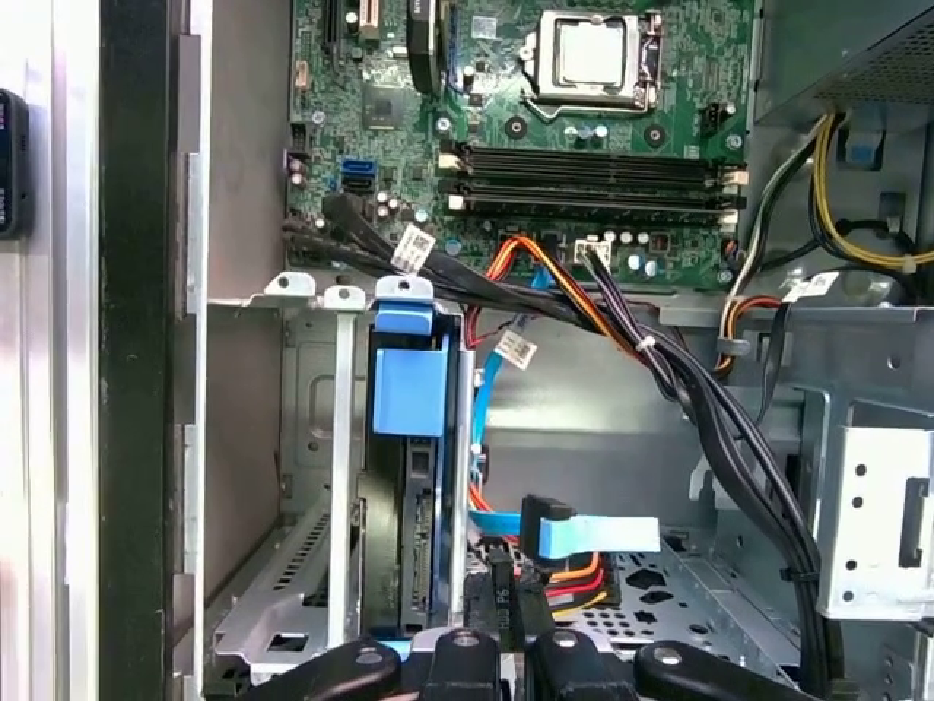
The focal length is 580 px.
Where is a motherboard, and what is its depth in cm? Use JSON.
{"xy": [578, 124], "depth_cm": 30.7}
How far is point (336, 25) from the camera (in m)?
0.293
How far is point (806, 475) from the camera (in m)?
0.321
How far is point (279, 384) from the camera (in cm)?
32.1
